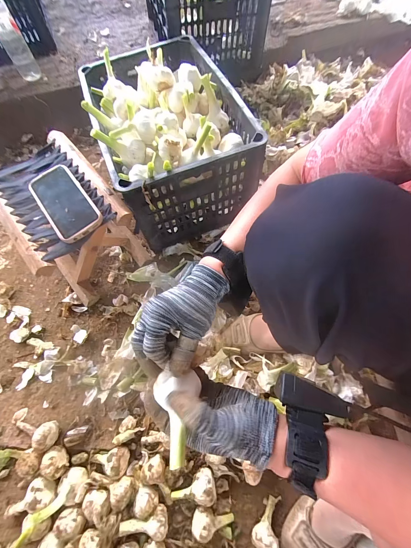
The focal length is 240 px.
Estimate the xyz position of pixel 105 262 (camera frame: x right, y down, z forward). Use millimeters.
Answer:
(-259, -30, 625)

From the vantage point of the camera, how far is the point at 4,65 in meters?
0.798

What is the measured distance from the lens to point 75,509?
410mm

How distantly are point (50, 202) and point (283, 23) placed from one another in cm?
96.7

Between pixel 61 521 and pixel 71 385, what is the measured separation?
0.210 metres

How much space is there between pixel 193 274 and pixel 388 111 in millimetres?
229

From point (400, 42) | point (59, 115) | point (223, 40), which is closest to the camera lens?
point (223, 40)

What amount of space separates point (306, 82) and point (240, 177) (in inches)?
19.26

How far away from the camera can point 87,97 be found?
56.2cm

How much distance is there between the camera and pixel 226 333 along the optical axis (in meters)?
0.542

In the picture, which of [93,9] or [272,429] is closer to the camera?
[272,429]

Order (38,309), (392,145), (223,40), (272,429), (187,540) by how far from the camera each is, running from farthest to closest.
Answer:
(223,40)
(38,309)
(187,540)
(272,429)
(392,145)

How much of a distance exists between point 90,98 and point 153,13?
0.563 m

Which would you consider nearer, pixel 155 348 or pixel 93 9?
pixel 155 348

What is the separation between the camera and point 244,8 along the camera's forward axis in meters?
0.631

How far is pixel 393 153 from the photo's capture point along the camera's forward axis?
206 mm

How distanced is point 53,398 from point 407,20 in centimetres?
152.1

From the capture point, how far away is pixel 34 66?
2.485 ft

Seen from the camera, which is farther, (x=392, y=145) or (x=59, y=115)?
(x=59, y=115)

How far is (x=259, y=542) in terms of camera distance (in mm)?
410

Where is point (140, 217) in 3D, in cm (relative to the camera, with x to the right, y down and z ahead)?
(-13.8, -11.9, 50.8)

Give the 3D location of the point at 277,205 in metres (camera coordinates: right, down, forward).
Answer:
(0.057, -0.054, 0.193)

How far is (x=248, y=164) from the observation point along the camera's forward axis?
1.575ft
